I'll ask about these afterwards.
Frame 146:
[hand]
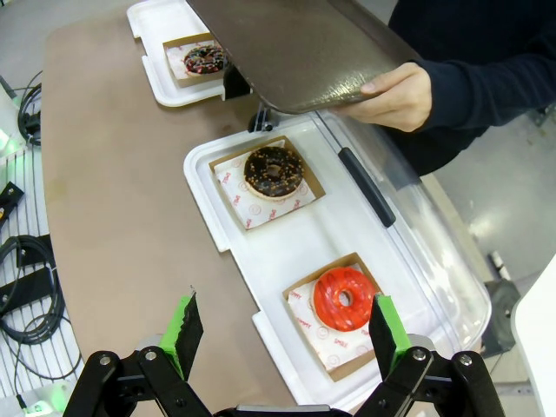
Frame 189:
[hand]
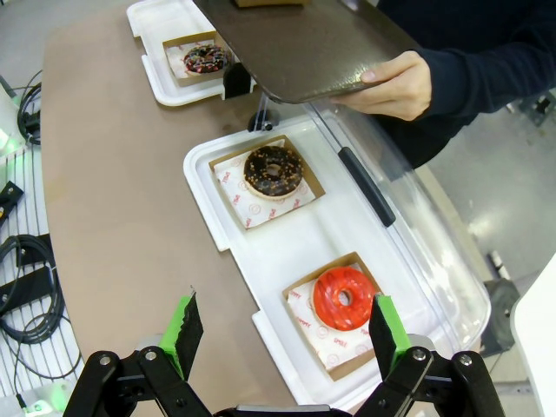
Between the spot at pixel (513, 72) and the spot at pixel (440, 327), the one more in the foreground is the spot at pixel (513, 72).
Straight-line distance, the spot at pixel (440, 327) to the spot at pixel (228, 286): 34.7 cm.
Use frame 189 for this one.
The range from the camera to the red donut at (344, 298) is 43.2 cm.
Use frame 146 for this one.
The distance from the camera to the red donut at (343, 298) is 43.2 cm.
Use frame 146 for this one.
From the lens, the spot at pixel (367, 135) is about 57.1 cm away.
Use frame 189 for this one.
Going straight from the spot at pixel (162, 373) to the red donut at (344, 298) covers 38.0 cm.
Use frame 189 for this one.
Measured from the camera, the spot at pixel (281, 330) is 41.5 cm away.
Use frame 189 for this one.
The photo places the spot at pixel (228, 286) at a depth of 43.8 cm.
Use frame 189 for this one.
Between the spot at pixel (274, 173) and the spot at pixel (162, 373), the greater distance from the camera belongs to the spot at pixel (274, 173).
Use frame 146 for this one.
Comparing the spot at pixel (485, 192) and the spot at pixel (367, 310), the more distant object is the spot at pixel (485, 192).
